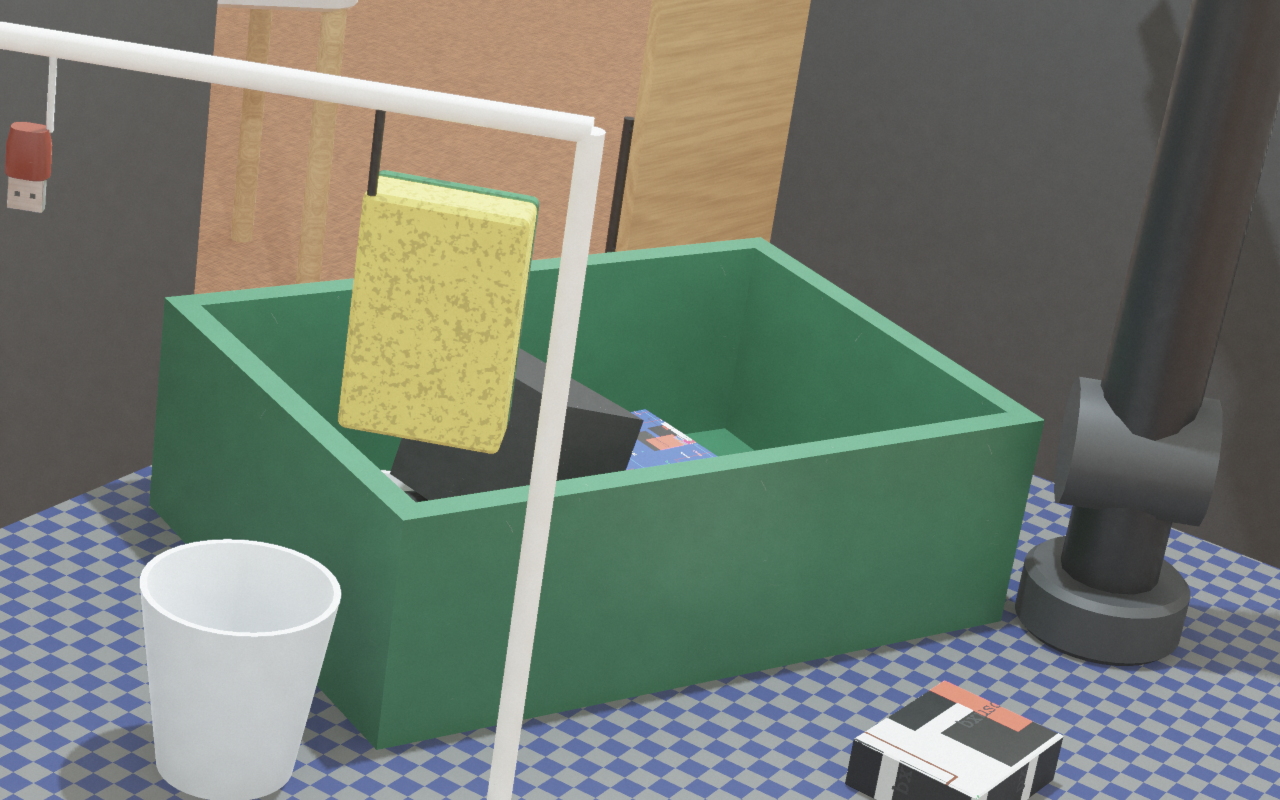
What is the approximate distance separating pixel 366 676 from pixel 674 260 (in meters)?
0.395

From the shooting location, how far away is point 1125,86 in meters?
1.901

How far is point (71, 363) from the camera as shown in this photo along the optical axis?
193.5cm

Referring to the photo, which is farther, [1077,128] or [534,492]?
[1077,128]

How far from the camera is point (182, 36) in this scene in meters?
1.918

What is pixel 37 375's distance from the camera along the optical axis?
6.261ft

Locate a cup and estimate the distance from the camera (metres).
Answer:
(228, 679), 1.187 metres

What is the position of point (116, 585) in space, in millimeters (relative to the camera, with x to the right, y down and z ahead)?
(-263, 93, 1387)

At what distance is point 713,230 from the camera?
8.766 feet

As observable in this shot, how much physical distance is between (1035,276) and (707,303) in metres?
0.444

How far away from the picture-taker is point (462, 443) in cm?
95.2

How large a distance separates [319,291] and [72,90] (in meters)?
0.460

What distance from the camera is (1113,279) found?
1.946 metres

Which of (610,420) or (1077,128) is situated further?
(1077,128)

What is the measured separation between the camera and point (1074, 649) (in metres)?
1.453

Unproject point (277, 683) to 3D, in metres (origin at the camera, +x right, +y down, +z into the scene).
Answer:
(-0.157, 0.123, 1.196)

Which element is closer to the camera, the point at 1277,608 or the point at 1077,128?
the point at 1277,608

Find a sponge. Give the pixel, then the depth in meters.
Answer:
(437, 311), 0.934 meters

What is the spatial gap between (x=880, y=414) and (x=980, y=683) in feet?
0.596
